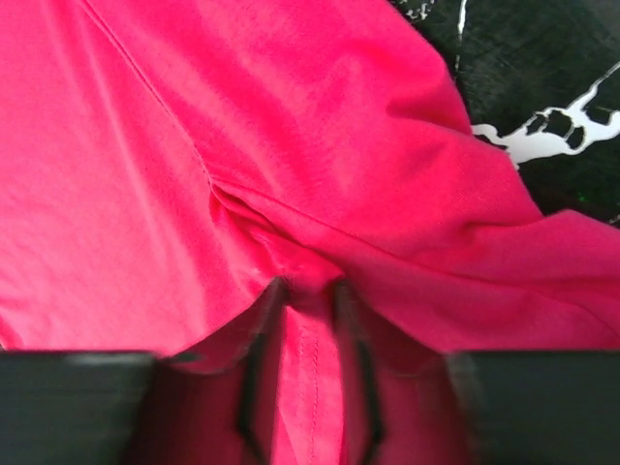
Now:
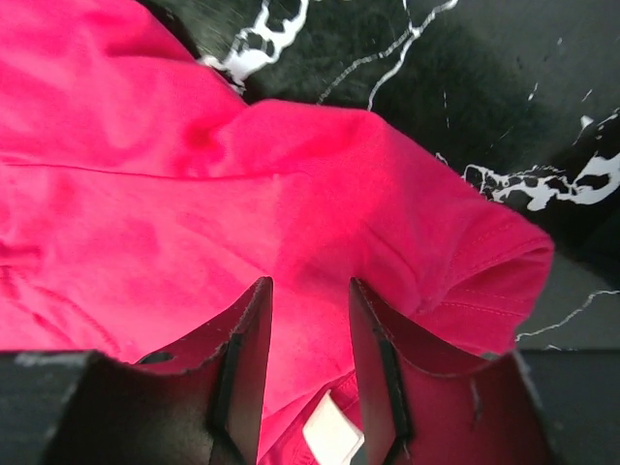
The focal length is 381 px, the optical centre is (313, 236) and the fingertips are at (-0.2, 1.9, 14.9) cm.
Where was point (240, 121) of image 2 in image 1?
[530, 230]
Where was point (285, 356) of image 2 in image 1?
out of view
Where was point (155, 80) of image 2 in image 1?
[436, 156]
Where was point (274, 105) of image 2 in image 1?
[576, 221]
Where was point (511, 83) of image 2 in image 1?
out of view
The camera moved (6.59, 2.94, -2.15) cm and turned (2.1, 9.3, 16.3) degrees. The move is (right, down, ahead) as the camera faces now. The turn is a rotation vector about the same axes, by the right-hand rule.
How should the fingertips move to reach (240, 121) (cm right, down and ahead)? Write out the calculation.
Same point in image 1: (530, 230)
Lens distortion: small
Without the rotation = (530, 230) rotated by (-2.1, -9.3, -16.3) degrees = (447, 196)
Parallax in x = 447 - 240 = 207 px
Pixels from centre = 447 - 313 = 134 px
Depth = (focal length * move right - pixels from centre * move ahead) / parallax = (381 * 6.59 - 134 * (-2.15)) / 207 = (2510.79 - (-288.1)) / 207 = 2798.89 / 207 = 13.5 cm
Right of the camera = (x - centre x) * depth / focal length = (240 - 313) * 13.5 / 381 = -2.6 cm
Down from the camera = (y - centre y) * depth / focal length = (121 - 236) * 13.5 / 381 = -4.1 cm
From the fingertips = (right, down, depth) - fingertips = (-2.6, -4.1, 13.5) - (-0.2, 1.9, 14.9) = (-2.4, -6.0, -1.4) cm
Would closing now pinch that exact spot? no
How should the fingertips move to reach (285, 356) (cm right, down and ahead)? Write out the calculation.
Same point in image 1: out of view, so can't triangulate
Depth by eye: about 16.9 cm
Right of the camera = (x - centre x) * depth / focal length = (285 - 313) * 16.9 / 381 = -1.2 cm
Down from the camera = (y - centre y) * depth / focal length = (356 - 236) * 16.9 / 381 = 5.3 cm
From the fingertips = (right, down, depth) - fingertips = (-1.2, 5.3, 16.9) - (-0.2, 1.9, 14.9) = (-1.0, 3.4, 2.0) cm
Would closing now pinch that exact spot? no
